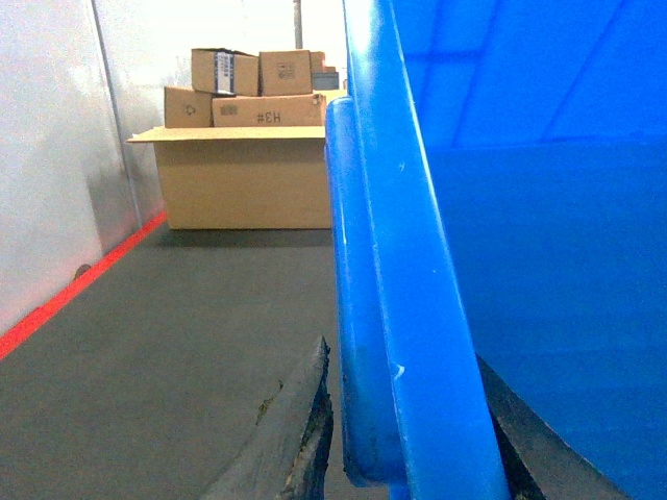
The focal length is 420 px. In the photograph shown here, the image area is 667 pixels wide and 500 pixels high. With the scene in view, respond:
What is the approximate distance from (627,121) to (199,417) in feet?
1.607

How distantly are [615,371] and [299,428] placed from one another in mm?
220

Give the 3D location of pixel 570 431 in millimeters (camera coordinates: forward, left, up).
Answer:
(210, -113, -86)

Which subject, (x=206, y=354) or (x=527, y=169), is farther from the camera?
(x=206, y=354)

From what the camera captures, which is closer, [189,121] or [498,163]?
[498,163]

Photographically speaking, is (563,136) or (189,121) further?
(189,121)

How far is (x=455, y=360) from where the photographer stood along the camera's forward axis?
0.240 feet

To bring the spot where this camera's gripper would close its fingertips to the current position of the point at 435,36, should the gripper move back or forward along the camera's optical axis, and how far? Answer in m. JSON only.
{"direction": "forward", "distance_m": 0.114}

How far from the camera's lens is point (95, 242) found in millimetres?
932

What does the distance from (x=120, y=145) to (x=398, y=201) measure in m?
1.146

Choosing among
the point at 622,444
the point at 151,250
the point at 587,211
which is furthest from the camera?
the point at 151,250

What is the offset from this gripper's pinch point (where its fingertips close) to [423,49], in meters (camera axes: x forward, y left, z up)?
(0.120, -0.033, 0.133)

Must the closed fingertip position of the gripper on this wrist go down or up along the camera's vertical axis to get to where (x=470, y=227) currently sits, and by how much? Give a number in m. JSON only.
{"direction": "up", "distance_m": 0.043}

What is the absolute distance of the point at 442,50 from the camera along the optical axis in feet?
0.730

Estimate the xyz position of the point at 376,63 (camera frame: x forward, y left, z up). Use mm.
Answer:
(107, -8, 50)

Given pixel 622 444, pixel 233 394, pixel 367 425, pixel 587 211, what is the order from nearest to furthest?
pixel 367 425, pixel 622 444, pixel 587 211, pixel 233 394

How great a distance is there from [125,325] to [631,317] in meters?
0.663

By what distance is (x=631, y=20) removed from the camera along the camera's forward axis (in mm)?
216

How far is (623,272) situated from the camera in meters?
0.260

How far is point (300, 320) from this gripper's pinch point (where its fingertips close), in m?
0.581

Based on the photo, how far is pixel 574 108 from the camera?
10.75 inches

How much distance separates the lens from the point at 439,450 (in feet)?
0.216

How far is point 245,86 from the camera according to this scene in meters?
1.008

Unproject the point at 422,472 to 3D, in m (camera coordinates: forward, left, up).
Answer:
(0.063, -0.012, -0.032)

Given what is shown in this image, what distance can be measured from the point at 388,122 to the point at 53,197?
2.939 feet

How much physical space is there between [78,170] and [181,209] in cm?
23.7

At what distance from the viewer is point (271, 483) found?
65 mm
